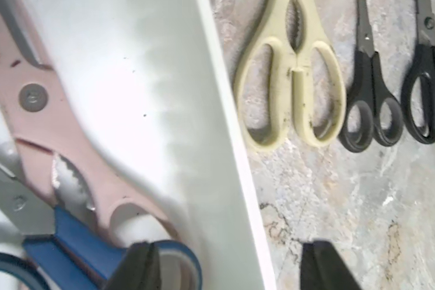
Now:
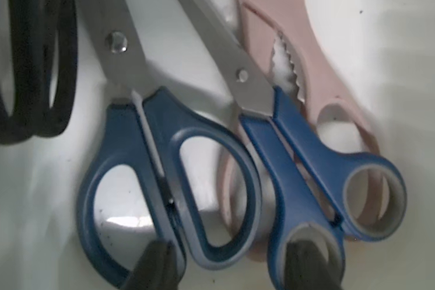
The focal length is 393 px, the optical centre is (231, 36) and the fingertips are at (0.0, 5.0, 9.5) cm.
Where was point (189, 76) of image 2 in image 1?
out of view
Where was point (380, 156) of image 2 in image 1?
[177, 240]
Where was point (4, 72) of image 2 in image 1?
out of view
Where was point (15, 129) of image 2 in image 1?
out of view
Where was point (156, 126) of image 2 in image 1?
out of view
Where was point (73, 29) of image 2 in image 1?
out of view
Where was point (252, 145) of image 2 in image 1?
[38, 264]
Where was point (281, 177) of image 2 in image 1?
[69, 289]
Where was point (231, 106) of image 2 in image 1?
[17, 232]
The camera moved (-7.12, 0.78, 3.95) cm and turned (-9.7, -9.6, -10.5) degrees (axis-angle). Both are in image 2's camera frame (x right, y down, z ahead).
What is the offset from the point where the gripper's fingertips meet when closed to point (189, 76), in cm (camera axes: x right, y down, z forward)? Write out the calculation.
Same point in image 1: out of view, so can't triangulate
Estimated depth ≈ 15.1 cm
Right of the camera = (x − centre x) × depth / focal length = (189 − 231) × 15.1 / 393 = -1.6 cm
Down from the camera = (y − centre y) × depth / focal length = (76 − 36) × 15.1 / 393 = 1.5 cm
From the fingertips = (right, down, depth) − fingertips = (-1.6, 1.5, 15.1) − (0.0, 5.0, 9.5) = (-1.6, -3.5, 5.6) cm
If I closed now, would that point be between the fingertips? no
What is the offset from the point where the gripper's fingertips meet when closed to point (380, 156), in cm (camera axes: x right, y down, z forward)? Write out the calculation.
Same point in image 1: (177, 240)
Lens distortion: small
With the camera's turn undone = (177, 240) rotated by (9.7, 9.6, 10.5) degrees = (217, 153)
Shift in x = 217 − 380 = -163 px
Pixels from centre = 217 − 231 = -14 px
Depth = (focal length × move right − pixels from centre × move ahead) / shift = (393 × (-7.12) − (-14) × 3.95) / (-163) = (-2798.16 − (-55.3)) / (-163) = -2742.86 / (-163) = 16.8 cm
Right of the camera ≈ 6.4 cm
Down from the camera ≈ 4.8 cm
From the fingertips = (right, down, depth) − fingertips = (6.4, 4.8, 16.8) − (0.0, 5.0, 9.5) = (6.4, -0.2, 7.3) cm
If I closed now, would that point be between the fingertips? no
